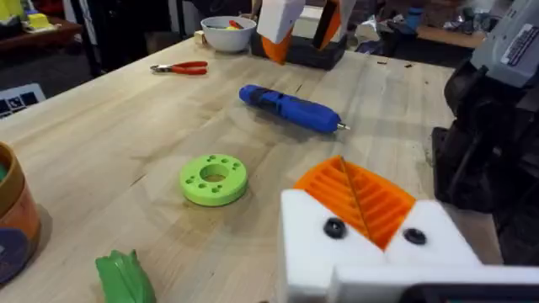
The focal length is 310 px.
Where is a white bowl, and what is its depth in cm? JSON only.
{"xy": [228, 33], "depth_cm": 79.7}
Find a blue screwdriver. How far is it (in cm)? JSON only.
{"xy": [290, 110], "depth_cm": 54.0}
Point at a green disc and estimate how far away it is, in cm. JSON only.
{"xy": [212, 178], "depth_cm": 42.4}
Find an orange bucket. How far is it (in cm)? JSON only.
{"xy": [13, 220], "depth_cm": 27.8}
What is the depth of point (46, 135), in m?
0.497
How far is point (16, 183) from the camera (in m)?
0.281
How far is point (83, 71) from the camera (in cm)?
294.5
